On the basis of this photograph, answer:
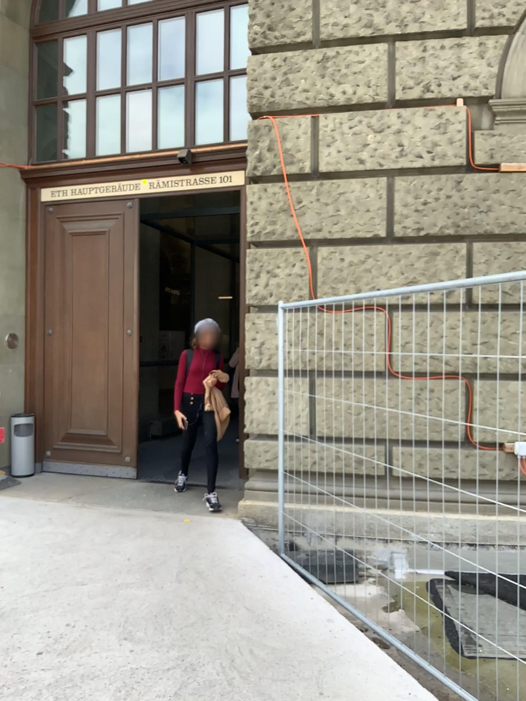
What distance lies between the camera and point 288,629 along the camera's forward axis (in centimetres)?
298

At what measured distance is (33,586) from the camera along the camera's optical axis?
3.42 meters

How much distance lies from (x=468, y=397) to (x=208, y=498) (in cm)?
226

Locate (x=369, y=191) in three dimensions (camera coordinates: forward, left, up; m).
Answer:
(4.46, -0.80, 1.19)

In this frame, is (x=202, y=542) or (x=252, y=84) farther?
(x=252, y=84)

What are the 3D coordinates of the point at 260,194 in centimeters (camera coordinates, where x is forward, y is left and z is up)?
(462, 3, 121)

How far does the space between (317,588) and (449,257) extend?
2.50 metres

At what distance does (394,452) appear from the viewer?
442 centimetres

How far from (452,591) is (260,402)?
1.89m

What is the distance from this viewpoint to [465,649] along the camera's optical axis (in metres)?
3.22

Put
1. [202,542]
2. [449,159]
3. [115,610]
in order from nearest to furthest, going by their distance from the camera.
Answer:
[115,610], [202,542], [449,159]

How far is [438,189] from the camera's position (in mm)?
4371

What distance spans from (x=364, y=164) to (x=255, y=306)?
1369 mm

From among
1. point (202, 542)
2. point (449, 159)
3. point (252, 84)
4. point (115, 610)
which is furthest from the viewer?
point (252, 84)

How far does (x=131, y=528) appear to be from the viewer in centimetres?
436

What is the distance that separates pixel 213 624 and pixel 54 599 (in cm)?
94

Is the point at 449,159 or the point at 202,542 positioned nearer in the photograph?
the point at 202,542

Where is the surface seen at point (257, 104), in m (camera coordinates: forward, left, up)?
(4.64, 0.05, 1.93)

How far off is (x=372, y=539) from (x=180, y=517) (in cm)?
148

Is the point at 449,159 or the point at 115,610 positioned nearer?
the point at 115,610

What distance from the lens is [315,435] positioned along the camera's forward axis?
4.55 meters

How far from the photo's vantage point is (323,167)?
452cm

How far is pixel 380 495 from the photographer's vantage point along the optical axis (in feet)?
14.5
